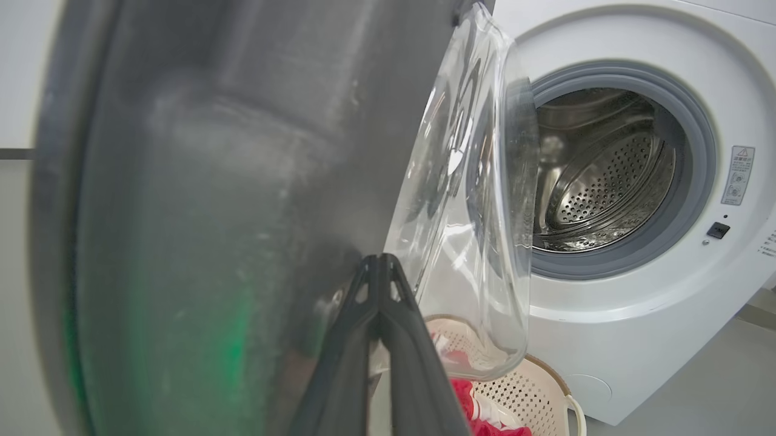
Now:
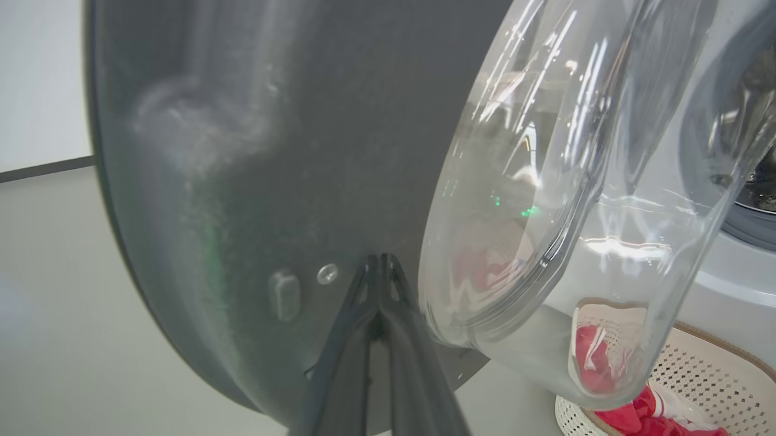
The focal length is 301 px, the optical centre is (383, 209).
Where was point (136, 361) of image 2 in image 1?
out of view
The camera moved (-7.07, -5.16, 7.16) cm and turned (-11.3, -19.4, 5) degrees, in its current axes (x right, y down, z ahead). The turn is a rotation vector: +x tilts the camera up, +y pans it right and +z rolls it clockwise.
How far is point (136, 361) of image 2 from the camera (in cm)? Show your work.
In image 1: out of view, so can't triangulate
Estimated depth ≈ 52.3 cm
